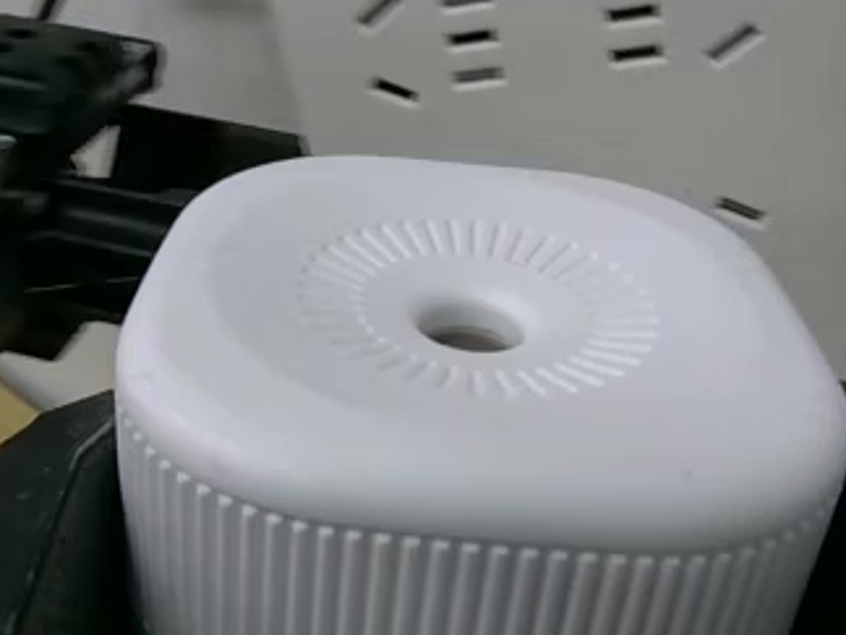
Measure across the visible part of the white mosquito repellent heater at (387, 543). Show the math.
True span ≈ 5.0 cm
Endpoints: (129, 543), (821, 543)
Span in pixels = 821 - 129 = 692 px
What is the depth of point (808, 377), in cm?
7.6
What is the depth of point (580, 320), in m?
0.085
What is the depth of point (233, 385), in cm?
7.0
